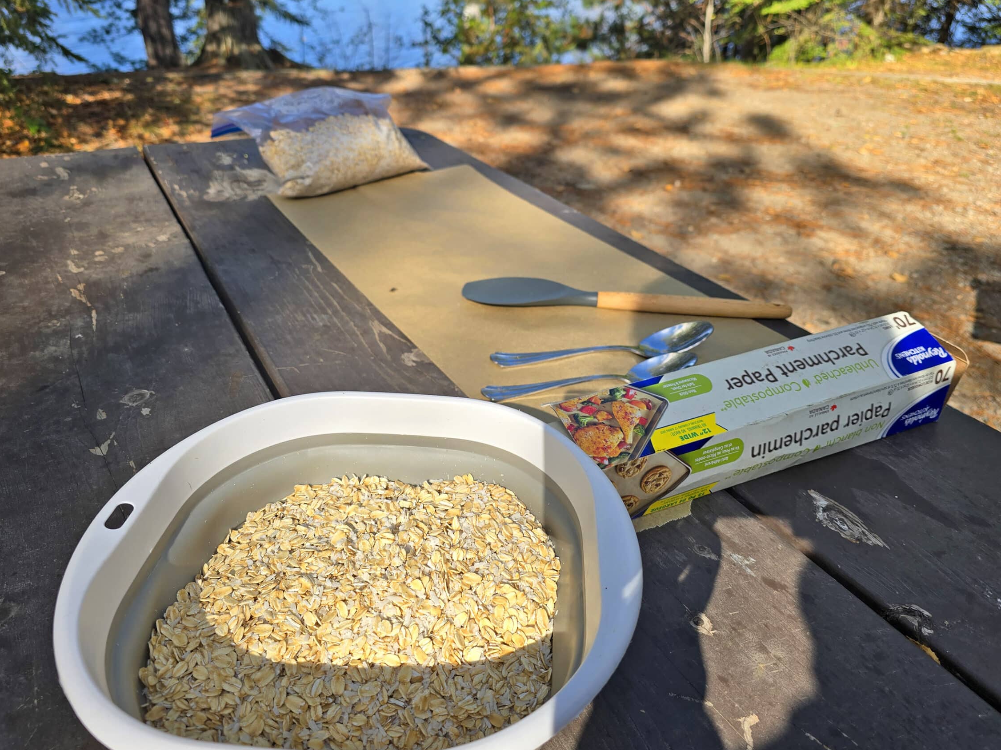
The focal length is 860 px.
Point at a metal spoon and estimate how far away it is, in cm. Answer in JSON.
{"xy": [644, 347], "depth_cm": 68.0}
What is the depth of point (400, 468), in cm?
54.1
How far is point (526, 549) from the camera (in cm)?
49.2
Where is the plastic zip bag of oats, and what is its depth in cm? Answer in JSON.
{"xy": [325, 138], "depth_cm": 100.9}
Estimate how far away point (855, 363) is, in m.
0.58
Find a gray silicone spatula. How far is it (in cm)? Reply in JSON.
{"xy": [612, 301], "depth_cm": 74.8}
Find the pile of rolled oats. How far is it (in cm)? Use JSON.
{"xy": [362, 622], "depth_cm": 46.3}
